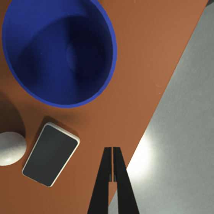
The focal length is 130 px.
[request] Sideways move to line up with the cup located at (60,49), please.
[reply] left: 6.8 centimetres
[request] Is the bulb located at (11,147) sitting left or right of the fingertips?
[reply] left
[request] What's the offset between my fingertips and the phone located at (50,154), per axis of my own frame?
[reply] left: 11.5 centimetres, down: 10.0 centimetres and forward: 11.4 centimetres
[request] in my own camera frame should I move up or down so I'm pointing straight at the cup located at (60,49)
[reply] up
[request] Is the bulb located at (11,147) still farther away than 10 centimetres along the line the tool tip is pointing? Return a boolean.
[reply] false
[request] Report the depth value at the cup located at (60,49).
[reply] 17.0 centimetres
